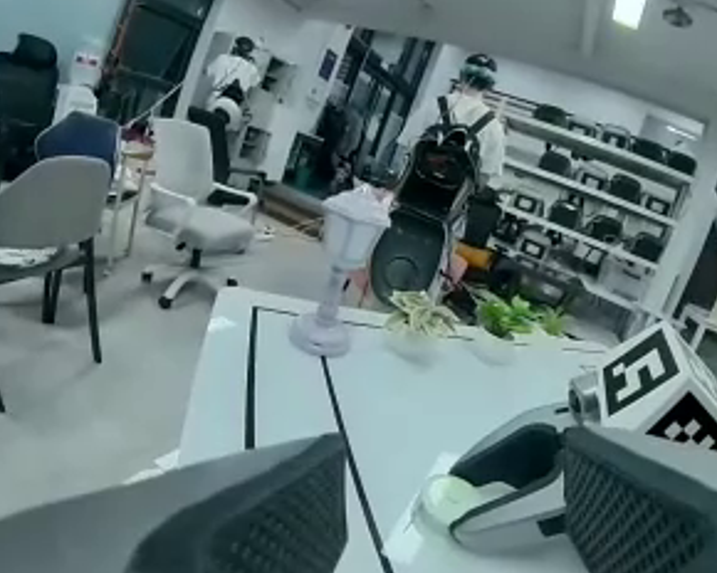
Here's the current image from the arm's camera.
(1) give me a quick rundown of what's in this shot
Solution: A gripper is over a white table with a lantern-shaped ornament, small plants and a marker-covered cube, with chairs, loaded shelves and people wearing gear in the room behind.
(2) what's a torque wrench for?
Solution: It tightens a bolt or nut to a specific torque.
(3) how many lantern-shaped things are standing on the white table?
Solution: Just one.
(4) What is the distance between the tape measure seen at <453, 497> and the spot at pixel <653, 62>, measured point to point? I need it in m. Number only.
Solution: 4.15
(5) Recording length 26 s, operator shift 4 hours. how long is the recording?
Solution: The recording is 26 s long.
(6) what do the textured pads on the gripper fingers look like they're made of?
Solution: They look like dark moulded rubber or plastic.
